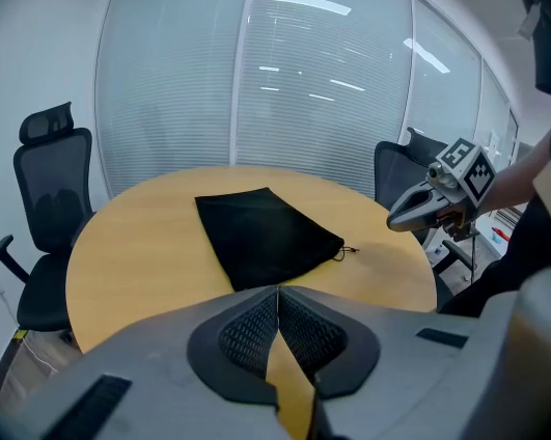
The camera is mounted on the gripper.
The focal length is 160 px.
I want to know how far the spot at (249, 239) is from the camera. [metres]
0.294 metres

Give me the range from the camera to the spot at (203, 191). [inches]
18.8 inches

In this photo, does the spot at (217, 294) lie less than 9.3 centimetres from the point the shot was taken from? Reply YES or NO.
NO

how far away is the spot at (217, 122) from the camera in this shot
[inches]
30.1 inches

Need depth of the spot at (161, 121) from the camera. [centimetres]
71.5 centimetres

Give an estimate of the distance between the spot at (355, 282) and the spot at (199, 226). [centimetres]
31.8 centimetres

